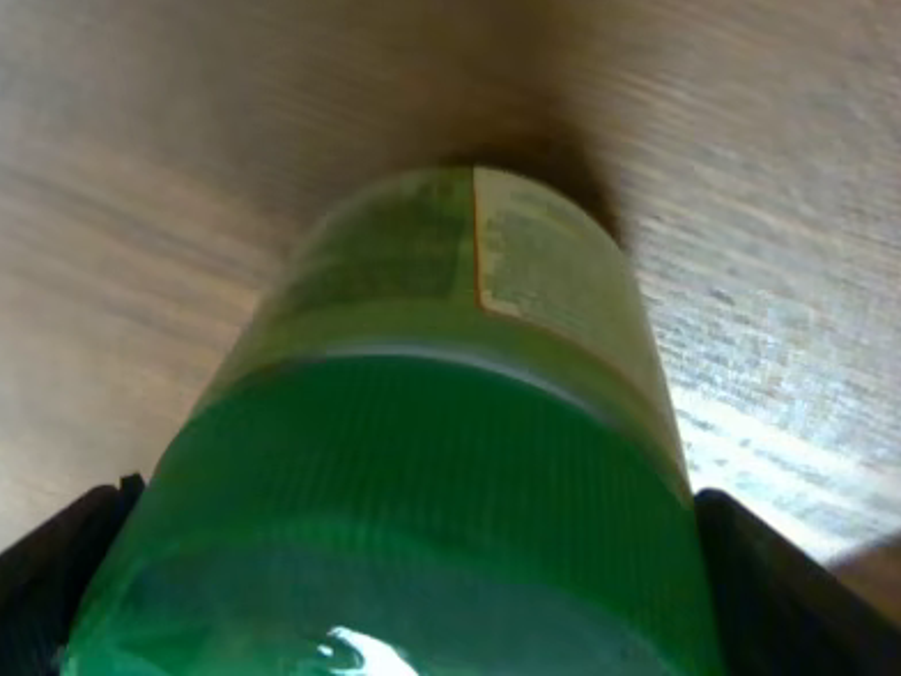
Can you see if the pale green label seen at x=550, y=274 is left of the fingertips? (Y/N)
N
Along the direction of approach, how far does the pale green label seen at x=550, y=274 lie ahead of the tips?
17 mm along the approach axis.
